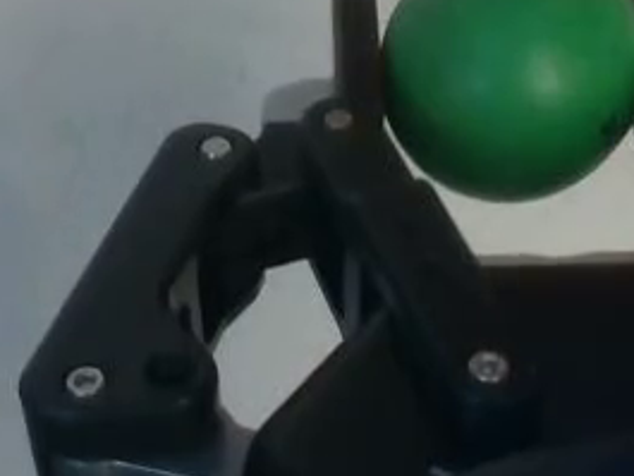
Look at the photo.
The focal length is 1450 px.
What depth would a depth sensor at the camera report for pixel (27,154) (inches)?
16.0 inches
Depth estimate for pixel (34,101), please. (Unit: inches)
15.7 inches
Guess how far pixel (22,180) is from the lens. (Unit: inches)
16.2 inches
Tell me the distance from the viewpoint to pixel (230,72). (Unit: inches)
15.6 inches
Which is farther out, pixel (307,367) or pixel (75,39)?
Pixel (307,367)
Tell me the distance from the viewpoint to pixel (1,398). (Unit: inches)
17.8 inches
How distant is pixel (75,39) from pixel (27,154) (inches)?
1.5 inches
